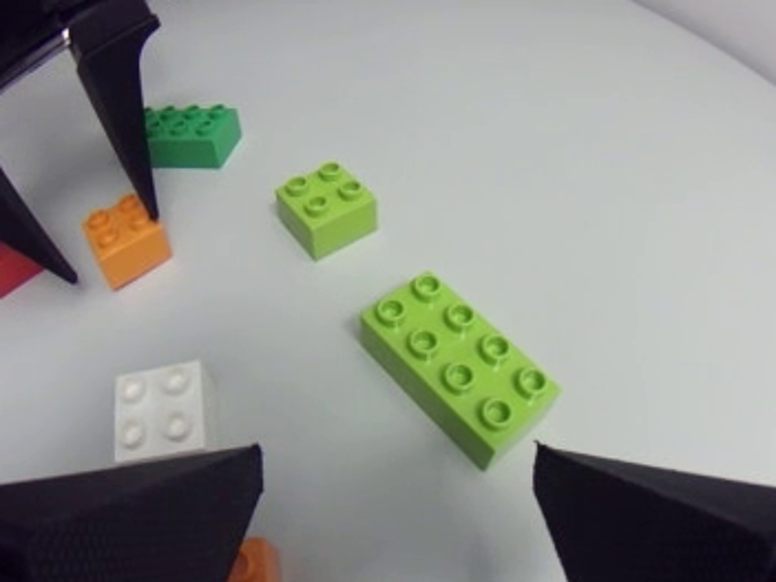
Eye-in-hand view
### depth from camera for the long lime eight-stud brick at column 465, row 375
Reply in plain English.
In camera coordinates, the long lime eight-stud brick at column 465, row 375 has a depth of 15.4 centimetres.

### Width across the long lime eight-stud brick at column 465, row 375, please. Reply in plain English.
The width of the long lime eight-stud brick at column 465, row 375 is 3.5 centimetres.

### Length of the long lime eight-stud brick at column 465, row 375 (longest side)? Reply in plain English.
At full length, the long lime eight-stud brick at column 465, row 375 measures close to 6.3 centimetres.

